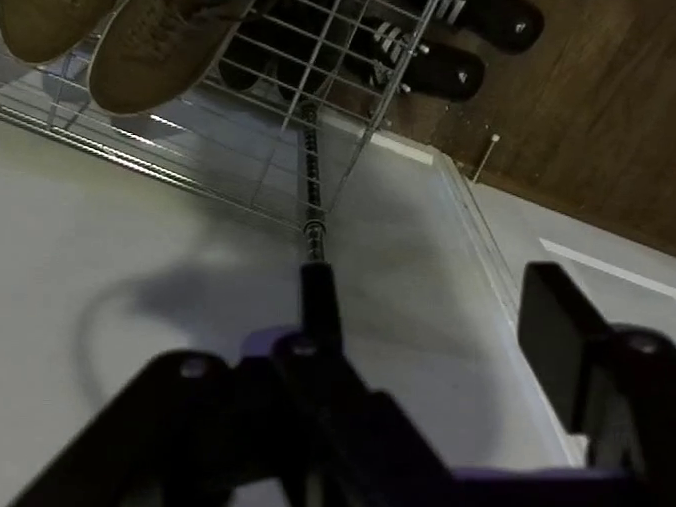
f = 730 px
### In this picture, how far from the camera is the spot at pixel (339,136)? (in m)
1.229 m

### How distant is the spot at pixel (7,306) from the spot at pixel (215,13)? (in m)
0.308 m

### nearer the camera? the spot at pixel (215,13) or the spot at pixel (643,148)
The spot at pixel (215,13)

